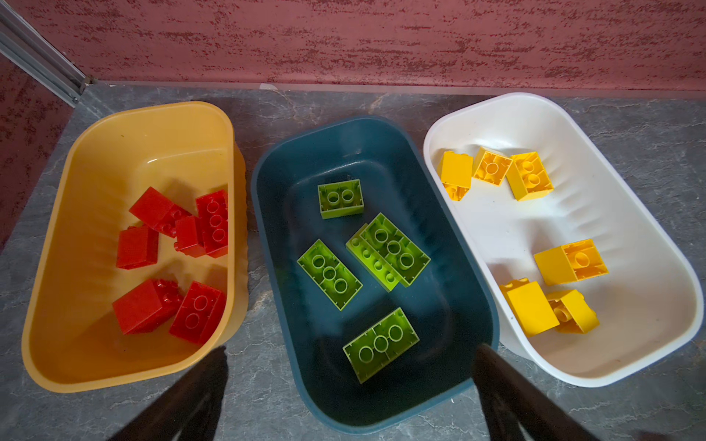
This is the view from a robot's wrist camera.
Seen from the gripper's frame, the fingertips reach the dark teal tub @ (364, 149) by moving 0.8 in to the right, 1.0 in up and 9.2 in forward.
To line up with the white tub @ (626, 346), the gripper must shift right.
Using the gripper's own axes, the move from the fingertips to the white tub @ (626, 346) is 8.9 in to the right, 3.6 in down and 2.9 in forward.
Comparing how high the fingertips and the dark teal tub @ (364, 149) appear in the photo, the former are lower.
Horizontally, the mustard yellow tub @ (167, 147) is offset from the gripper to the left.
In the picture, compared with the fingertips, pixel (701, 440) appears lower.
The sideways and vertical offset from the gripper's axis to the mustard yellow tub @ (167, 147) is 8.7 in to the left and 0.9 in up.
